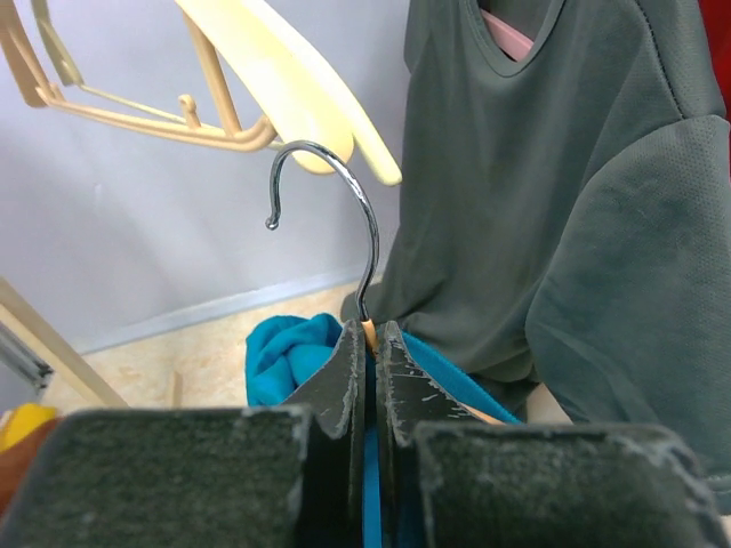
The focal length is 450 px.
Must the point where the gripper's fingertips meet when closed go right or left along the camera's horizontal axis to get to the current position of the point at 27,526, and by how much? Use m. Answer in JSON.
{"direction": "left", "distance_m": 0.024}

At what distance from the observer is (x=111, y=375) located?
697 millimetres

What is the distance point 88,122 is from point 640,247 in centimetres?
63.4

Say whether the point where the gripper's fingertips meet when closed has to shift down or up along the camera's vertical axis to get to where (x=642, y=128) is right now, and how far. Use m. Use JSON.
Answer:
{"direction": "up", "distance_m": 0.077}

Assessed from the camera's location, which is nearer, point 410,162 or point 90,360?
point 410,162

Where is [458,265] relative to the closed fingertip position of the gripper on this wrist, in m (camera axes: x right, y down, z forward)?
(0.111, -0.031, 0.424)

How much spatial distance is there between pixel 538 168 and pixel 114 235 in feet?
2.055

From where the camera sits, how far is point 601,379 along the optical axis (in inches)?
9.56

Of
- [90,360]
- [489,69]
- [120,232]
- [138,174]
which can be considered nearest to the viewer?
[489,69]

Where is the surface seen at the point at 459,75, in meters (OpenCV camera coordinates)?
(0.086, -0.193, 0.432)

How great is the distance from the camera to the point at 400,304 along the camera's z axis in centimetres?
65.3

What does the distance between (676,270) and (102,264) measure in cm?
75.1

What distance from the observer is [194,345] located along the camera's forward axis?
2.343 feet

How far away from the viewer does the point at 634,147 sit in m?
0.179

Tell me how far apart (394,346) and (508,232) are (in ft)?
0.957

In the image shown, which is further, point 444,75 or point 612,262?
point 444,75

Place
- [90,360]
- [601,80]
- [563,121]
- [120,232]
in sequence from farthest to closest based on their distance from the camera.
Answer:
[90,360] → [120,232] → [563,121] → [601,80]

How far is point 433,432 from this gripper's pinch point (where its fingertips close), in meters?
0.116

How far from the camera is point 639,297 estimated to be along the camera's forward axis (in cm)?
20.2

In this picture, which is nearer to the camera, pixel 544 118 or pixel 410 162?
pixel 544 118

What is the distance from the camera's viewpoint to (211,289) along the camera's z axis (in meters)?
0.766

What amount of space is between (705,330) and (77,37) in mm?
651

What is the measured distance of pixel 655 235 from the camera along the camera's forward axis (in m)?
0.184

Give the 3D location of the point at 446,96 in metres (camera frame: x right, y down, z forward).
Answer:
(0.081, -0.194, 0.483)

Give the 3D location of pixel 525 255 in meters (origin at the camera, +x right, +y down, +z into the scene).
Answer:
(0.112, -0.014, 0.323)

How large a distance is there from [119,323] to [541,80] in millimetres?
763

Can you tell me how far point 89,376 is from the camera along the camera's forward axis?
0.439 meters
